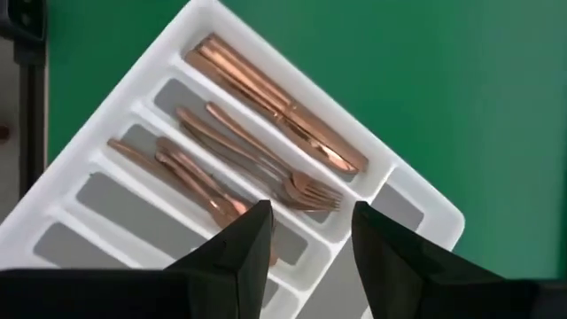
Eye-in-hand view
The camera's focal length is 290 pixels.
Q1. how far to strafe and how far to raise or lower to aim at the tray at <443, 217>
In centimeters, please. Format: JSON Use signs: + is right and down.
A1. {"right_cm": 18.3, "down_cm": 13.1}

Q2. Estimate how much forward motion is left before the fingertips come level with the tray at <443, 217>. In centimeters, please. Format: JSON
A2. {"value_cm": 20.6}

